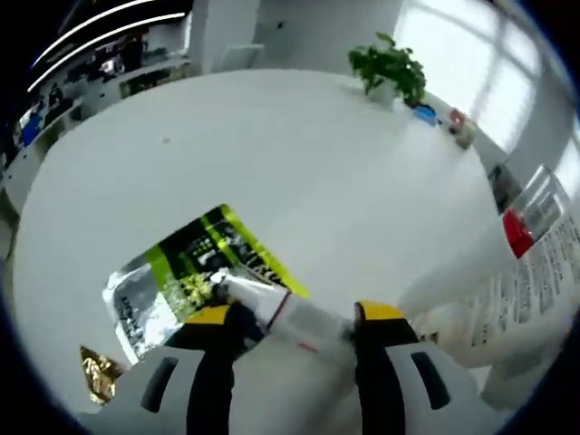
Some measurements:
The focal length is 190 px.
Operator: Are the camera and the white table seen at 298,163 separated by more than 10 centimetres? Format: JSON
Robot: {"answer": true}
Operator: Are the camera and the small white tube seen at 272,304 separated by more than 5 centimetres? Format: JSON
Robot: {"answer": true}
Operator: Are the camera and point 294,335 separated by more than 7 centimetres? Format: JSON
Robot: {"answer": true}
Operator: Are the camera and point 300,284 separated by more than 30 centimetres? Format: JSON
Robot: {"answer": false}
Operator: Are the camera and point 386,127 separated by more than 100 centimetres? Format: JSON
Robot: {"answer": false}
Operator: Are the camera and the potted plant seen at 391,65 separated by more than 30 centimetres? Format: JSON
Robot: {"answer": true}
